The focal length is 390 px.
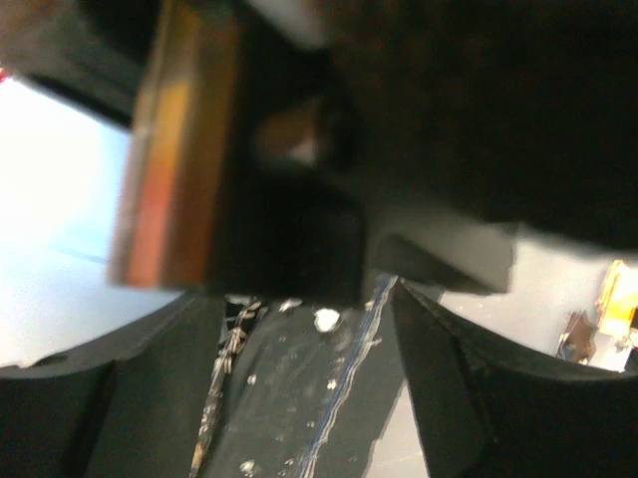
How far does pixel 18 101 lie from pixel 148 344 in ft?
0.314

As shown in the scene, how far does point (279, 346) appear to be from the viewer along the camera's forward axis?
20.8cm

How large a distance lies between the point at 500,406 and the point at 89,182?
0.141m

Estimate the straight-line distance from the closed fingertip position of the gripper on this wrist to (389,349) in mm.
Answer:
123

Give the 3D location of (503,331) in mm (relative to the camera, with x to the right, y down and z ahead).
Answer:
(166, 77, 335)

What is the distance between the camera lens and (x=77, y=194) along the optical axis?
0.136m

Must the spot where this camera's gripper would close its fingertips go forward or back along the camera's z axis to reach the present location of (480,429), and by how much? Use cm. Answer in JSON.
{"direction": "back", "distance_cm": 7.8}

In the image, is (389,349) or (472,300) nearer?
(389,349)

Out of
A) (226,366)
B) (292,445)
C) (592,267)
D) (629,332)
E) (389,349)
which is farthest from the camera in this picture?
(629,332)

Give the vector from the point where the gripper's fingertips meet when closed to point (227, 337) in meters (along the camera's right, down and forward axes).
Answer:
(-0.038, 0.027, 0.038)

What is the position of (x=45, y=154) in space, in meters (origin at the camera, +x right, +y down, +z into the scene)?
(-0.088, -0.029, 0.128)

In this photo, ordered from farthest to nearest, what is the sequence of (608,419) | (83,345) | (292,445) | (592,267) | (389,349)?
(592,267), (389,349), (292,445), (83,345), (608,419)

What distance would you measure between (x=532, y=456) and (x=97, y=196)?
0.146 metres

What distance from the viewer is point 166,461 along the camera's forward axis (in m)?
0.090

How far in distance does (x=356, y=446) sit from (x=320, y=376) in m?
0.065

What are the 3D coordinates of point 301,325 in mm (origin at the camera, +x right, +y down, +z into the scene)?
(-6, 45, 212)

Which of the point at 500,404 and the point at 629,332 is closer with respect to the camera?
the point at 500,404

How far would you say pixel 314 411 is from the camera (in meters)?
0.231

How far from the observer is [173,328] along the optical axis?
0.094 metres

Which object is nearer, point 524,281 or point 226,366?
point 226,366

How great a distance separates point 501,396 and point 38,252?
14.2 centimetres

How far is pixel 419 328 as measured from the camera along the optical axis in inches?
4.36

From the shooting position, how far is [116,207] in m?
0.144

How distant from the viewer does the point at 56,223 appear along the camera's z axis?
0.438 feet

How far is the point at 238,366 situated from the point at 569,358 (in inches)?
15.81

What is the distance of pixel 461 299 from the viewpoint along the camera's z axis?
290mm

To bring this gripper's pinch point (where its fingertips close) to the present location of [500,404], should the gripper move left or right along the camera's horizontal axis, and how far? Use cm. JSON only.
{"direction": "right", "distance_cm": 3.3}
